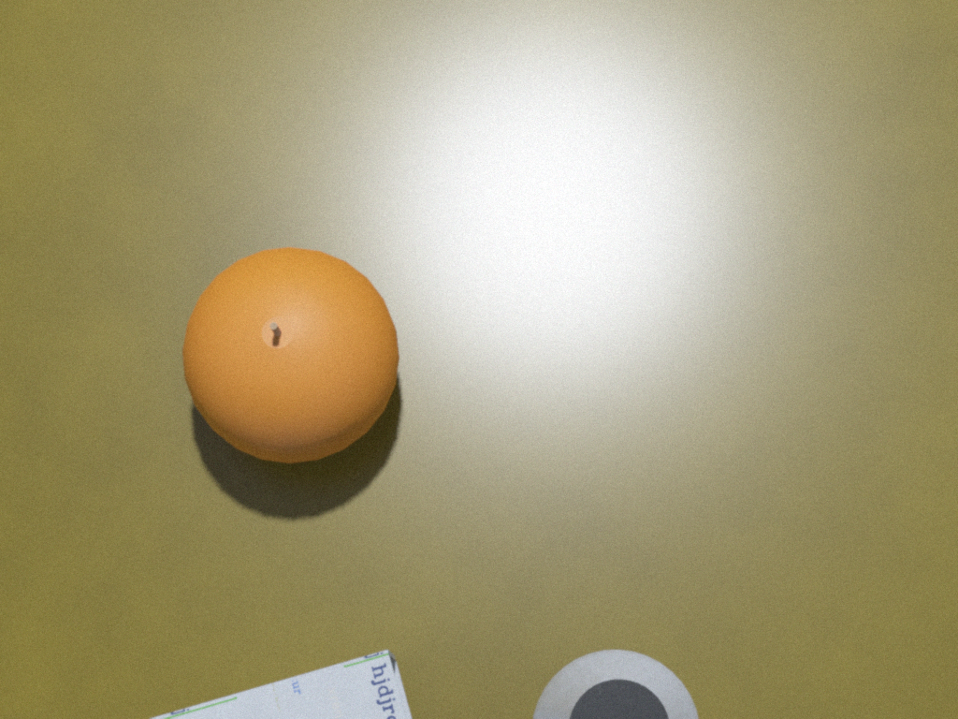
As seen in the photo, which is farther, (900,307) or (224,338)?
(900,307)

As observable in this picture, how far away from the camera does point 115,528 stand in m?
0.738

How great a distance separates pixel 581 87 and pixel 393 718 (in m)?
0.248

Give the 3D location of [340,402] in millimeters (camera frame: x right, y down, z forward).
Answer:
(-47, 14, 685)

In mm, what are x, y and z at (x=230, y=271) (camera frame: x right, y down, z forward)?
(-86, -31, 699)

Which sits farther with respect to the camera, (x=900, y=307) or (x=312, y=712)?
(x=900, y=307)

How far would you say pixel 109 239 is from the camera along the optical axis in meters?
0.761

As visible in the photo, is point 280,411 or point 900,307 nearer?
point 280,411

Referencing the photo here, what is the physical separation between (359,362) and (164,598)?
0.399 feet

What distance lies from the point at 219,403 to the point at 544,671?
0.495 feet

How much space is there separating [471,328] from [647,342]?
0.065 metres

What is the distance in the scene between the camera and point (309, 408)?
26.83 inches

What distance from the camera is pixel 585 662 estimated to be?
63.1 centimetres

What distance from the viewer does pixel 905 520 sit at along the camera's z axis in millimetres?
727

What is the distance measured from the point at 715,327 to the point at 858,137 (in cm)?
9.1

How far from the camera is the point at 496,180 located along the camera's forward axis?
76.0cm

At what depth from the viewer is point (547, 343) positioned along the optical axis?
746mm

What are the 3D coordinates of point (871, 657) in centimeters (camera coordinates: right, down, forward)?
(13.9, 10.6, 71.7)

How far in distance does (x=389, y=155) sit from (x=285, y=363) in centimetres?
12.0

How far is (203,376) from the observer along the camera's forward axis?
689 mm

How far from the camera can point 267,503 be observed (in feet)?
2.419
